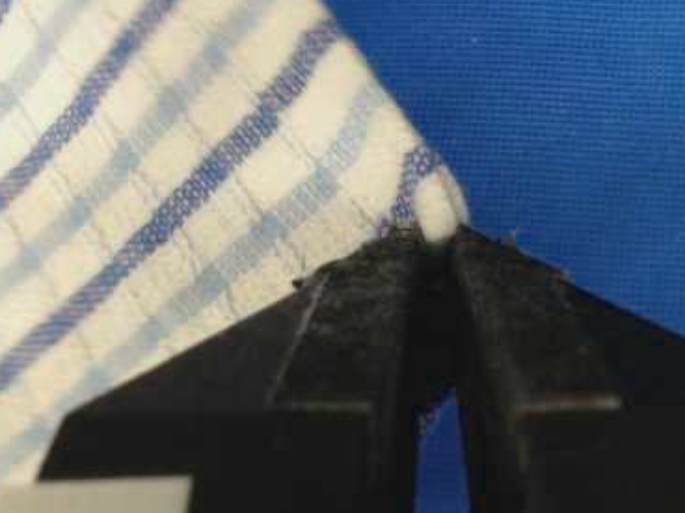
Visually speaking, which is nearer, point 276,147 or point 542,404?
point 542,404

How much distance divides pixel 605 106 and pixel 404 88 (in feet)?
0.131

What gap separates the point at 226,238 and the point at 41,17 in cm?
6.3

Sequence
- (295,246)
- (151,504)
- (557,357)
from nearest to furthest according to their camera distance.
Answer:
(151,504)
(557,357)
(295,246)

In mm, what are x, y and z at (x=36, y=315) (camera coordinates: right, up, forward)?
(-58, -11, 232)

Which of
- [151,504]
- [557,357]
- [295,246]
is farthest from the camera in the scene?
[295,246]

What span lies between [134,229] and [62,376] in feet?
0.100

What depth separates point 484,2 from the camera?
9.59 inches

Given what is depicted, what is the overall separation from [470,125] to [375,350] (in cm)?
14.0

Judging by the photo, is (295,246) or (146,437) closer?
(146,437)

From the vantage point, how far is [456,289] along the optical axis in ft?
0.435

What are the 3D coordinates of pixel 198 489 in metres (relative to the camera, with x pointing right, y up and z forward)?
(-0.009, -0.015, 0.079)

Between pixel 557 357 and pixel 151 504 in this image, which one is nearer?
pixel 151 504

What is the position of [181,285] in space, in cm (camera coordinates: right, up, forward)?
(-2.9, -0.5, 22.2)

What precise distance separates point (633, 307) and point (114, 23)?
0.112m

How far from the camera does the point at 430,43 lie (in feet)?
0.796

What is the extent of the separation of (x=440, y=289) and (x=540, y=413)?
0.058m

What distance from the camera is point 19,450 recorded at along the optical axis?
0.750ft

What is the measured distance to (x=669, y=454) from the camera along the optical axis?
8.0cm

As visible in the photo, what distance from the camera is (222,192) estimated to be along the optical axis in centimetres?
21.8

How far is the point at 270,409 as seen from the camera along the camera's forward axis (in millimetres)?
89

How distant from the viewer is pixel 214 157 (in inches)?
8.64

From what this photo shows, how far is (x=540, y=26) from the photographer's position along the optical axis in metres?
0.241
